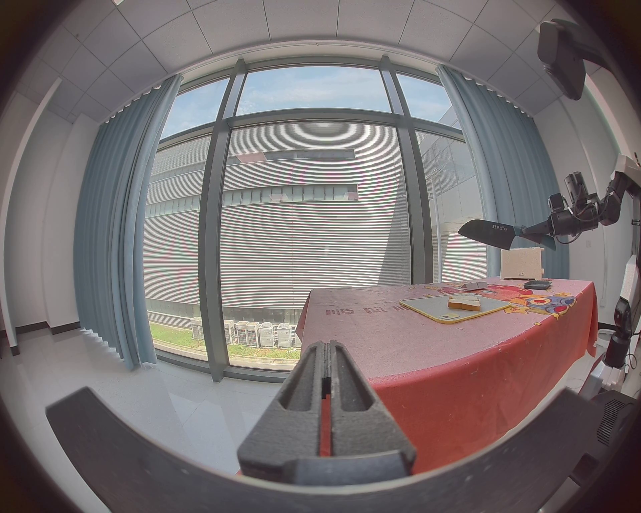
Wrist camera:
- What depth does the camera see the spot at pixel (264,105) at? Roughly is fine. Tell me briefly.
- The spot at pixel (264,105) has a depth from the camera of 116 cm.
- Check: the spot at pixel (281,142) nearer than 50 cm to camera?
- no
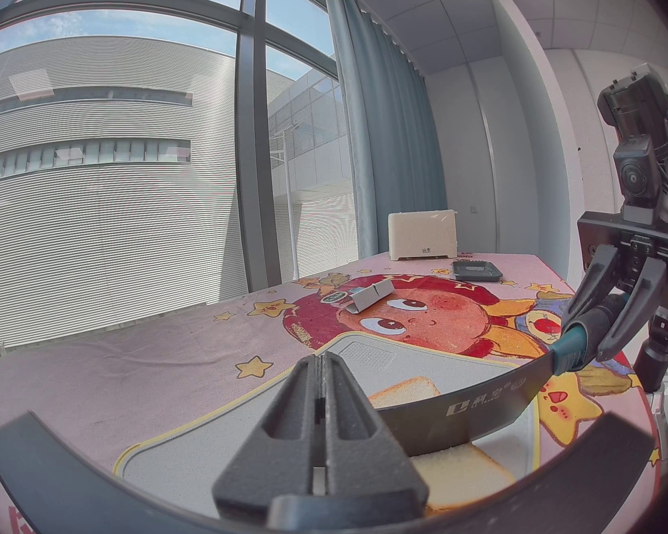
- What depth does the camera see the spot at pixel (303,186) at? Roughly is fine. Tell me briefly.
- The spot at pixel (303,186) has a depth from the camera of 101 cm.
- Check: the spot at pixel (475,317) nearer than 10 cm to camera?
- no
